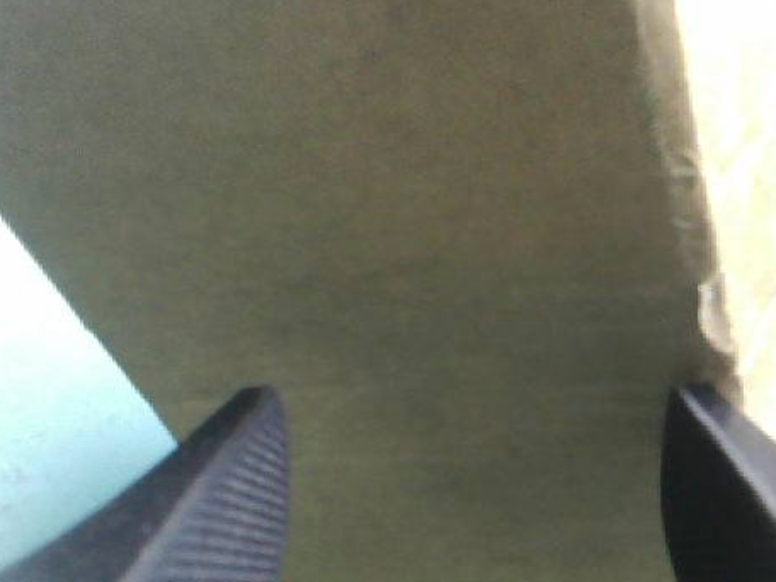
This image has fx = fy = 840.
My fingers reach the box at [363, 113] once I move 16 mm left, 47 mm up and 5 mm forward.
